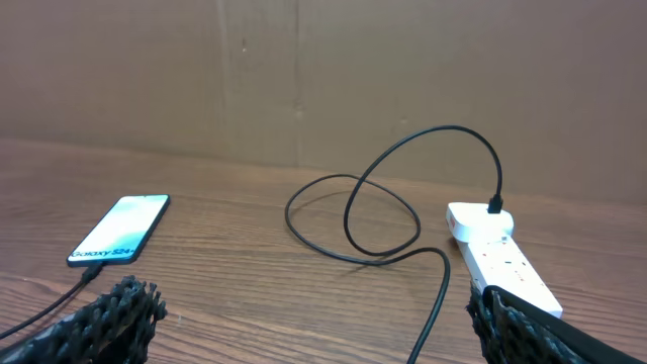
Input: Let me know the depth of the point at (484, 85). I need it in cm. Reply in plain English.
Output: Around 52.6 centimeters.
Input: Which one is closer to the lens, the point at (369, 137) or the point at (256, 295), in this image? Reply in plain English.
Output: The point at (256, 295) is the nearer one.
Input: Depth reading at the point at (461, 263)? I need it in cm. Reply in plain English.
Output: It's about 39.6 centimeters away.
